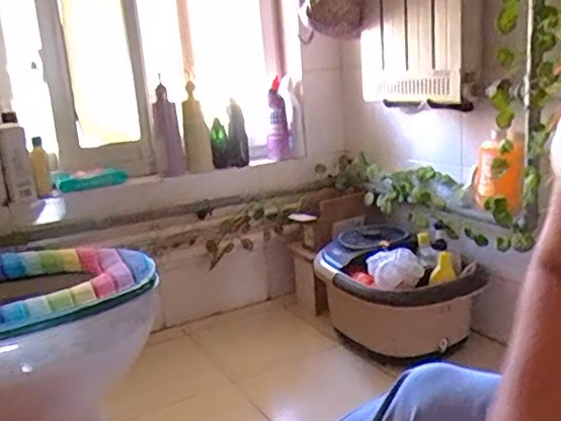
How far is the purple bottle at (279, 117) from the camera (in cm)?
163.8
